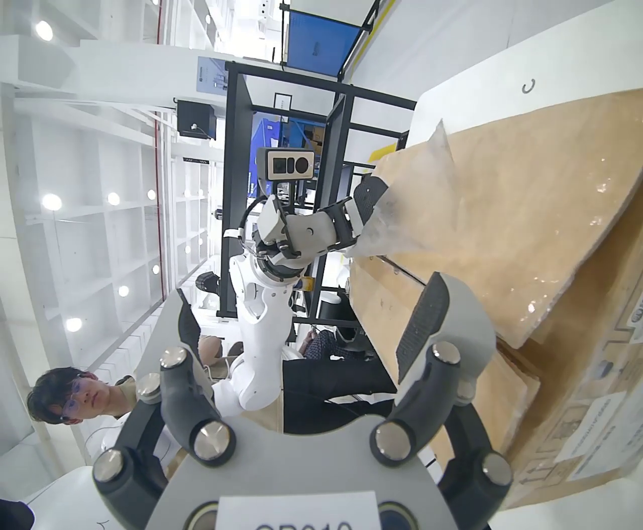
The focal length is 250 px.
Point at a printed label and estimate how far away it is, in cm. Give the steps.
Pixel: (333, 510)
Endpoints: (218, 510), (378, 510)
Size in the image = 378 − 218 = 160 px
True size ≈ 3.1 cm
Depth = focal length × true size ÷ size in the image = 250 × 3.1 ÷ 160 = 4.8 cm
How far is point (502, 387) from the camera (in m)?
0.118
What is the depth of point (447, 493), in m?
0.061
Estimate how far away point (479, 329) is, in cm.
7.8
